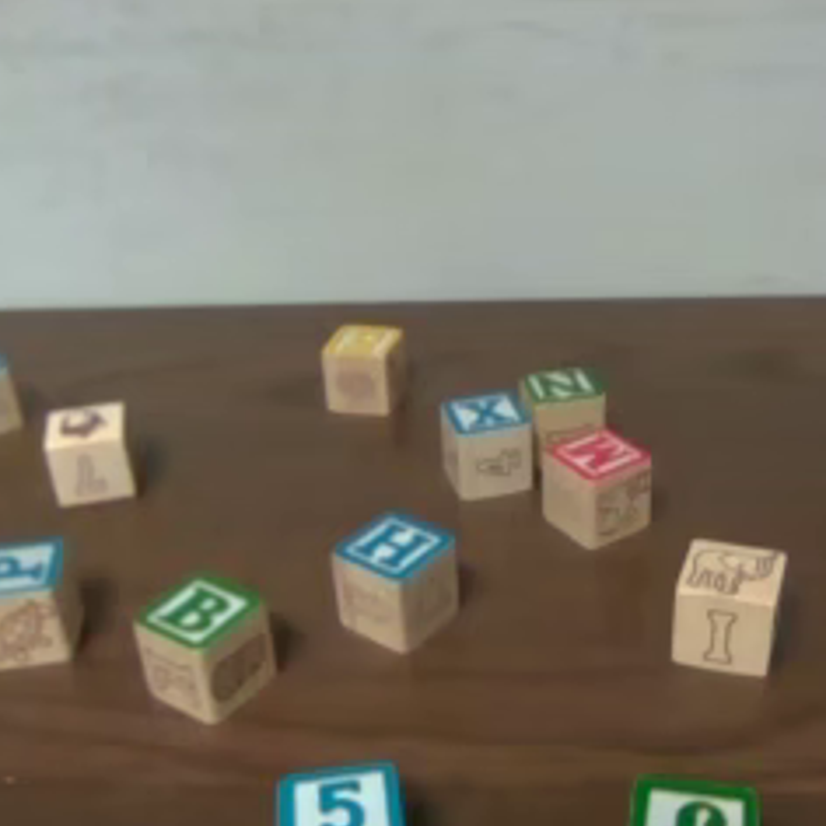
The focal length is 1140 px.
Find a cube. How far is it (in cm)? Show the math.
Pixel: (393, 565)
Endpoints: (395, 516), (395, 649)
Span in the image = 649 - 516 = 133 px
Actual span ≈ 4.4 cm
Distance = focal length · actual span / span in the image = 1140 · 4.4 / 133 = 37.7 cm
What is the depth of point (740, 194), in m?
0.589
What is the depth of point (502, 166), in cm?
58.8
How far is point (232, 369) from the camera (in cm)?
56.1
